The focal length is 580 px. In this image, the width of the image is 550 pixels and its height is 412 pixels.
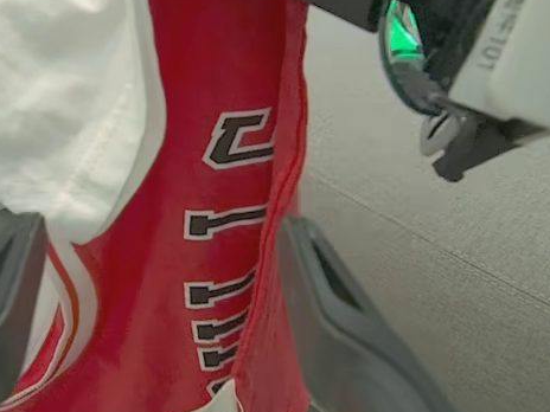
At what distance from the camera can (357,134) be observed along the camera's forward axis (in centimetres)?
58.8

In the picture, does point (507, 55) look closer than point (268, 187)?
Yes

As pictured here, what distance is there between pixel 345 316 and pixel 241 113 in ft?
0.416

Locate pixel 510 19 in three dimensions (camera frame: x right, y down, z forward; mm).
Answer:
(46, -38, 128)

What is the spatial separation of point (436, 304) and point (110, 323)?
30.8 centimetres

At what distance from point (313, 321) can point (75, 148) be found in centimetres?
9.0

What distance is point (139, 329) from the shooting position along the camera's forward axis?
0.243 meters

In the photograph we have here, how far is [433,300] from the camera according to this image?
1.595 feet

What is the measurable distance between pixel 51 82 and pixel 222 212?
90 mm

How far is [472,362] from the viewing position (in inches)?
18.59

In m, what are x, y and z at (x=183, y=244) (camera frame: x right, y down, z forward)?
(-0.035, 0.015, 0.226)

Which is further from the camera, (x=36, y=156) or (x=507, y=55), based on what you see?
(x=36, y=156)

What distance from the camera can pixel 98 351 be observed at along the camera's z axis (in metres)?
0.252

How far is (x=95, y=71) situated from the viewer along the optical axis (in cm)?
15.2

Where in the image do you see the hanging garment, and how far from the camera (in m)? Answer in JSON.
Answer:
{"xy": [203, 268], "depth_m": 0.230}

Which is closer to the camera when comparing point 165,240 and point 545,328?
point 165,240

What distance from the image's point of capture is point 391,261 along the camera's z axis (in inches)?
19.88

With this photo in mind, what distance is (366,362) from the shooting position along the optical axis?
0.081 m
